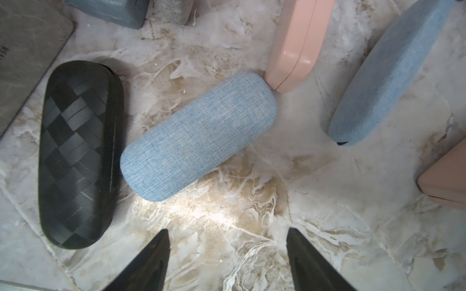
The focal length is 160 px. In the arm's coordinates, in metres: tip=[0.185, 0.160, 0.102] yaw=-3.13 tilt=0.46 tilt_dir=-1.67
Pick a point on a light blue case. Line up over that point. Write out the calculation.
Light blue case: at (214, 126)
Where the gripper would land: (226, 192)
Gap right in the image ~ -0.012 m
Gap up in the image ~ 0.066 m
Image right, in the arm's axes = (cos(yaw), sin(yaw)) = (cos(-3.13), sin(-3.13)) = (-1.000, -0.012)
Image up, in the arm's axes = (-sin(yaw), cos(yaw)) = (0.012, -1.000)
Move = gap right * image right + gap up * image up = -0.012 * (-1.000, -0.012) + 0.066 * (0.012, -1.000) = (0.013, -0.066) m
Target = tip + move = (0.185, 0.160) + (0.013, -0.066) = (0.198, 0.094) m
Distance to move = sqrt(0.013**2 + (-0.066)**2) = 0.067 m
Lined up before the move (within 0.02 m)? 0.067 >= 0.02, so no
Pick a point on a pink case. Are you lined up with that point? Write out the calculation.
Pink case: at (304, 17)
Where the gripper would land: (226, 192)
Gap right in the image ~ 0.056 m
Gap up in the image ~ 0.139 m
Image right, in the arm's axes = (cos(yaw), sin(yaw)) = (cos(-3.13), sin(-3.13)) = (-1.000, -0.012)
Image up, in the arm's axes = (-sin(yaw), cos(yaw)) = (0.012, -1.000)
Move = gap right * image right + gap up * image up = 0.056 * (-1.000, -0.012) + 0.139 * (0.012, -1.000) = (-0.054, -0.140) m
Target = tip + move = (0.185, 0.160) + (-0.054, -0.140) = (0.131, 0.020) m
Distance to move = sqrt((-0.054)**2 + (-0.140)**2) = 0.150 m
Lined up (within 0.02 m)? 0.150 >= 0.02, so no
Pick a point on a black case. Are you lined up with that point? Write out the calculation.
Black case: at (81, 128)
Where the gripper would land: (226, 192)
Gap right in the image ~ -0.124 m
Gap up in the image ~ 0.062 m
Image right, in the arm's axes = (cos(yaw), sin(yaw)) = (cos(-3.13), sin(-3.13)) = (-1.000, -0.012)
Image up, in the arm's axes = (-sin(yaw), cos(yaw)) = (0.012, -1.000)
Move = gap right * image right + gap up * image up = -0.124 * (-1.000, -0.012) + 0.062 * (0.012, -1.000) = (0.125, -0.061) m
Target = tip + move = (0.185, 0.160) + (0.125, -0.061) = (0.310, 0.099) m
Distance to move = sqrt(0.125**2 + (-0.061)**2) = 0.139 m
Lined up (within 0.02 m)? 0.139 >= 0.02, so no
